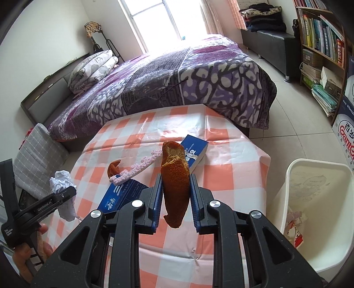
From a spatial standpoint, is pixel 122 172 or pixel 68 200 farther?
pixel 122 172

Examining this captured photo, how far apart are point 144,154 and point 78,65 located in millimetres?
1726

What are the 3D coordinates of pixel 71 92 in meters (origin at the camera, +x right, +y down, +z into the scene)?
(-1.506, -0.740, 1.402)

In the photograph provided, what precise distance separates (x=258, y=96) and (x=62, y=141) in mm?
1529

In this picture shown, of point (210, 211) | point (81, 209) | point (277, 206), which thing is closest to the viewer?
point (210, 211)

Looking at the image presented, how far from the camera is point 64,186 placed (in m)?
0.17

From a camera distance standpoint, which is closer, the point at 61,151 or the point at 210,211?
the point at 210,211

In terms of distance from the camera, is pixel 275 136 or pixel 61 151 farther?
pixel 61 151

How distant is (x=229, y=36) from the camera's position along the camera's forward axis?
1.56 m

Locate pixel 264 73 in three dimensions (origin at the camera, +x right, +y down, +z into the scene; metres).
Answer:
(0.299, -0.247, 0.351)

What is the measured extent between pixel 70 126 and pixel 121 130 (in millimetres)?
637

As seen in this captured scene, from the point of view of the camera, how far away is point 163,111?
1.461ft

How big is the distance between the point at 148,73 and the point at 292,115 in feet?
2.60

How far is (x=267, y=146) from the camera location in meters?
0.51

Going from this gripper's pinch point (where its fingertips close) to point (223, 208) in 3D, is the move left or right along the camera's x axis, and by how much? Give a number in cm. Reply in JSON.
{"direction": "right", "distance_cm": 2.6}

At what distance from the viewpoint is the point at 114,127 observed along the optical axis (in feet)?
1.60

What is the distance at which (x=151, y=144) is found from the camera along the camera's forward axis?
0.35m

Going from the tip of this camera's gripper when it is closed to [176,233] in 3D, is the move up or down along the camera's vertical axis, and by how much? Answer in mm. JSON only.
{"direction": "down", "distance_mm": 111}

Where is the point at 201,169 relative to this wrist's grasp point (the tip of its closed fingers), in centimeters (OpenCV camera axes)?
(4.6, 1.1, 12.9)

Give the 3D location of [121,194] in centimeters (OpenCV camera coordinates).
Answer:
(-11.0, 9.7, 24.0)

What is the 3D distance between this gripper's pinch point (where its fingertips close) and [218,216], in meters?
0.07

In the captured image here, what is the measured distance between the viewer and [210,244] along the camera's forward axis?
16.4 cm

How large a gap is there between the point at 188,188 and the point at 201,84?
1.253 ft

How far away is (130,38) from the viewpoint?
1.85 m

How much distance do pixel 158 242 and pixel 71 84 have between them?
200.8cm

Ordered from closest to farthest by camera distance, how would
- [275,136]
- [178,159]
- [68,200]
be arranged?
1. [178,159]
2. [68,200]
3. [275,136]

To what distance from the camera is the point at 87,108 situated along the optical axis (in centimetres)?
63.3
